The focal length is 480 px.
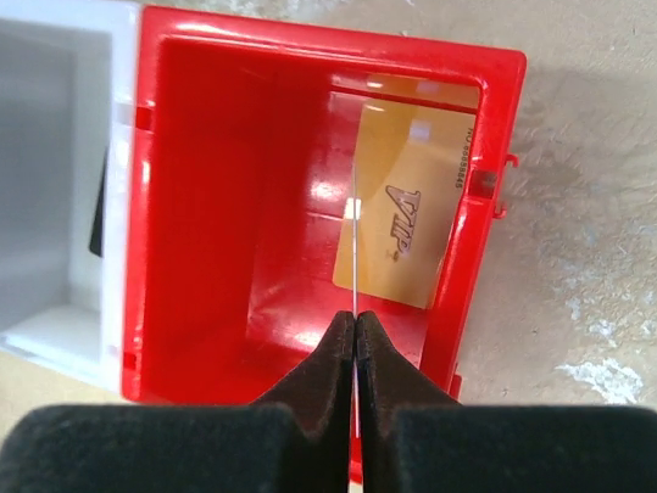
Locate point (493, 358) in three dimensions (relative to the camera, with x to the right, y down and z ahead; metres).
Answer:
(0.074, 0.051, 0.210)

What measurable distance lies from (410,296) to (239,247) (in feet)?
0.27

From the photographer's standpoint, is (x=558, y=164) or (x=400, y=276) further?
(x=400, y=276)

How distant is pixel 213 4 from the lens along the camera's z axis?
0.763ft

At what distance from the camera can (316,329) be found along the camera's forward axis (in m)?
0.23

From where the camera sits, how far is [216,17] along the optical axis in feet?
0.48

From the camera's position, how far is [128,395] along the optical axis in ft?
0.61

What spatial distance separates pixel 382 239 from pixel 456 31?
0.09m

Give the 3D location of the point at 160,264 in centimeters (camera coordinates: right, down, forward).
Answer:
(-6.1, 0.7, 17.8)

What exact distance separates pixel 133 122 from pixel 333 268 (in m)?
0.10

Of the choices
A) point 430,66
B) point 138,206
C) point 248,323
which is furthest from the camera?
point 248,323

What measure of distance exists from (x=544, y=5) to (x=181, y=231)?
0.16 m

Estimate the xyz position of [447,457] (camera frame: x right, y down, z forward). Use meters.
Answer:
(0.008, 0.014, 0.031)

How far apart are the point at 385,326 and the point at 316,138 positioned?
92 millimetres

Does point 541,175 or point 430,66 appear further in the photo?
point 541,175

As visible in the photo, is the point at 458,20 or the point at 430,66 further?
the point at 458,20

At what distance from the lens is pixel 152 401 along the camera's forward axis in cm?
18.8

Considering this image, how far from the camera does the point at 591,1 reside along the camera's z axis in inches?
6.94

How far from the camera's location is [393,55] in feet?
0.43

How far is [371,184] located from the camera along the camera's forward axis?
21.3 cm

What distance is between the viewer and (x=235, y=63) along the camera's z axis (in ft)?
0.59

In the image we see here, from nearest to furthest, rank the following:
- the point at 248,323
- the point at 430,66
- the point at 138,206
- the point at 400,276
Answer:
the point at 430,66, the point at 138,206, the point at 400,276, the point at 248,323

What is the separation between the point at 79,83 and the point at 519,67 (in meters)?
0.24
